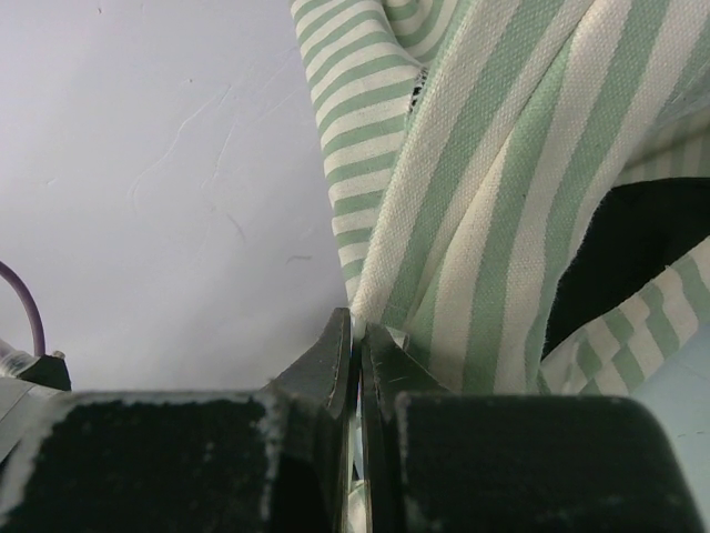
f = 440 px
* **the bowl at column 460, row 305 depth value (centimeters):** Bowl not found.
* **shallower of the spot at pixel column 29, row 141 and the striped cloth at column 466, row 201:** striped cloth at column 466, row 201
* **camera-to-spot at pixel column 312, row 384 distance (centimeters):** 8.3
